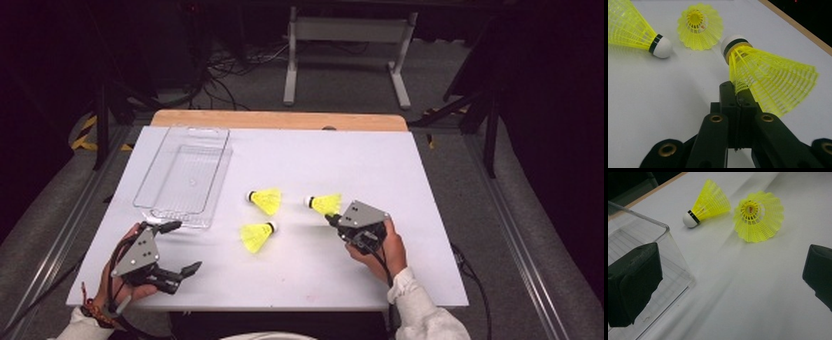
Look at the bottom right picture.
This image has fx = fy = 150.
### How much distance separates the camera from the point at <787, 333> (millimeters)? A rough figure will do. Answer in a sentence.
I'd say 127 mm.

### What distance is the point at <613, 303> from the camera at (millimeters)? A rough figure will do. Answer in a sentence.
It's about 61 mm away.

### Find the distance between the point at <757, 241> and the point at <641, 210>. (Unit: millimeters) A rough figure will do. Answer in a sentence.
They're about 315 mm apart.

